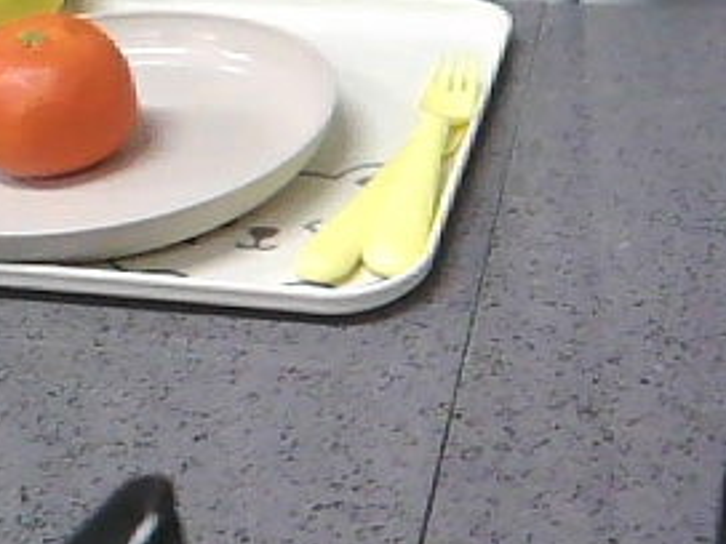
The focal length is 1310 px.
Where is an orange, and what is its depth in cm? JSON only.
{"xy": [49, 105], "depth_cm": 50.4}
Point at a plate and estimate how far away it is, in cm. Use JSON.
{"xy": [238, 97], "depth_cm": 60.3}
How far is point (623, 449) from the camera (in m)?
0.392
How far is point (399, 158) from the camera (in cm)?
52.8
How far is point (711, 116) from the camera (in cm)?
57.8
